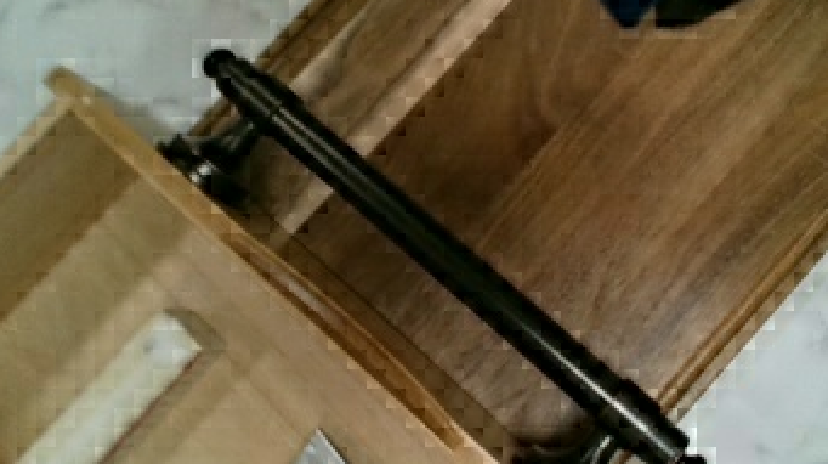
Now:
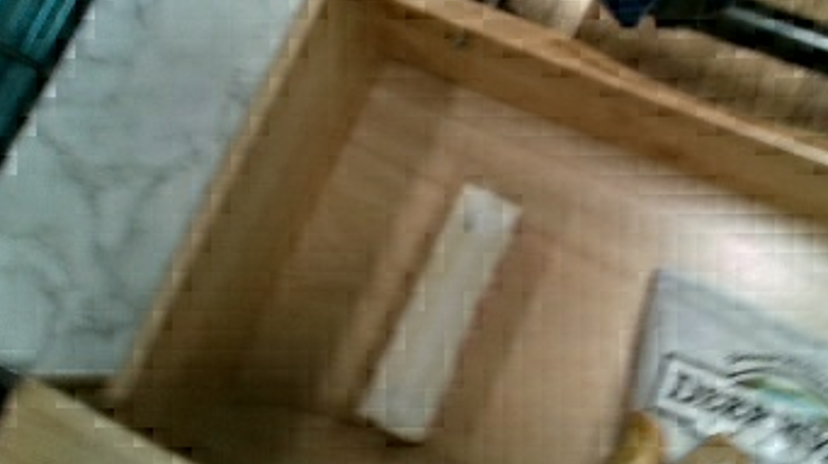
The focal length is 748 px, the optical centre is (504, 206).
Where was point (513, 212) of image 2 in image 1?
[190, 350]
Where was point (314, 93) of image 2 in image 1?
[41, 193]
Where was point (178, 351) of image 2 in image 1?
out of view
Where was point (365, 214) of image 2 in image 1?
[91, 295]
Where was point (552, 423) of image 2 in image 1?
out of view
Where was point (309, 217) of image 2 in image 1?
[42, 282]
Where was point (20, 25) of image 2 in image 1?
out of view
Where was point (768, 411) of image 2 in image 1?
out of view
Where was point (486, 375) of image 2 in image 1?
out of view
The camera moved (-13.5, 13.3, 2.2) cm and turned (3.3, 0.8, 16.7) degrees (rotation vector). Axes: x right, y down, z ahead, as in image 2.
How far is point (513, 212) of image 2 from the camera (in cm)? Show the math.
In image 1: (190, 350)
Lens distortion: small
Without the rotation = (190, 350) rotated by (-3.3, -0.8, -16.7) degrees = (235, 484)
Shift in x = 235 - 513 = -278 px
Pixels from centre = 235 - 504 = -269 px
Depth = (focal length * move right - pixels from centre * move ahead) / shift = (748 * (-13.5) - (-269) * 2.2) / (-278) = (-10098 - (-591.8)) / (-278) = -9506.2 / (-278) = 34.2 cm
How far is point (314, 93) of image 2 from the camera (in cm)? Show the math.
In image 1: (41, 193)
Lens distortion: small
Without the rotation = (41, 193) rotated by (-3.3, -0.8, -16.7) degrees = (46, 373)
Shift in y = 373 - 93 = 280 px
Pixels from centre = 373 - 206 = 167 px
Depth = (focal length * move down - pixels from centre * move ahead) / shift = (748 * 13.3 - 167 * 2.2) / 280 = (9948.4 - 367.4) / 280 = 9581 / 280 = 34.2 cm
